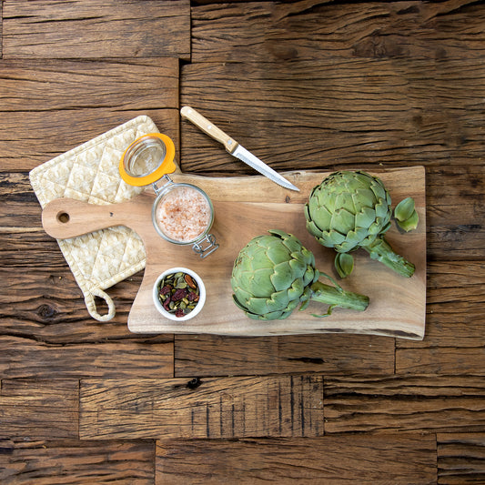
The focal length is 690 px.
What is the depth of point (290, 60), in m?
1.066
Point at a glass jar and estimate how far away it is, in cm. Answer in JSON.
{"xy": [171, 197], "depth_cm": 99.2}
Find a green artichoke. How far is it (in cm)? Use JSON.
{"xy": [284, 280], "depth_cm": 87.7}
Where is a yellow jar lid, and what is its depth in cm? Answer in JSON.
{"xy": [147, 159], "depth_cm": 101.6}
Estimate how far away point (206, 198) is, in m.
0.982
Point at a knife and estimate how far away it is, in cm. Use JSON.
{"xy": [234, 146], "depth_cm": 102.3}
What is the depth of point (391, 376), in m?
1.044
